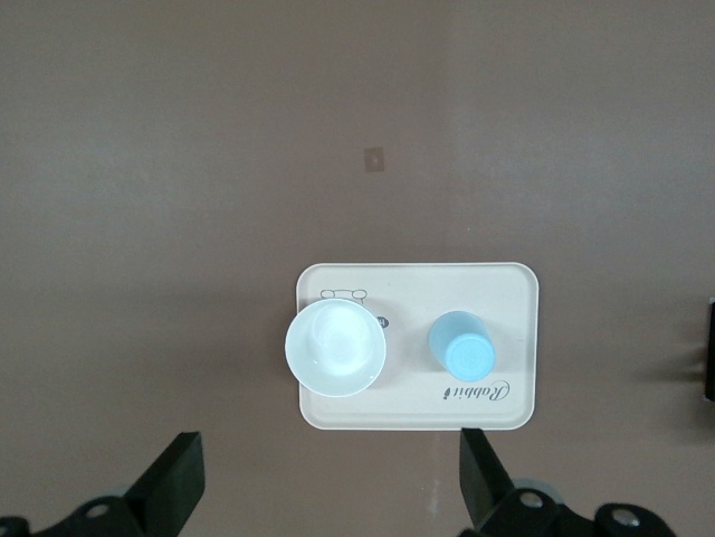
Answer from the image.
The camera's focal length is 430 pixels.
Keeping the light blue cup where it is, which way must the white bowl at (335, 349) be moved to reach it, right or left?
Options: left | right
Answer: right
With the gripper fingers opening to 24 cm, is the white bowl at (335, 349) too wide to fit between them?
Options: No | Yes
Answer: No
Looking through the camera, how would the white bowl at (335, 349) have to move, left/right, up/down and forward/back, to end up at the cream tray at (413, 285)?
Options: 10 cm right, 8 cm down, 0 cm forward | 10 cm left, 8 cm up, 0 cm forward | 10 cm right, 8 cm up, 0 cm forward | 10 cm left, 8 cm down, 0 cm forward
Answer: 10 cm right, 8 cm up, 0 cm forward
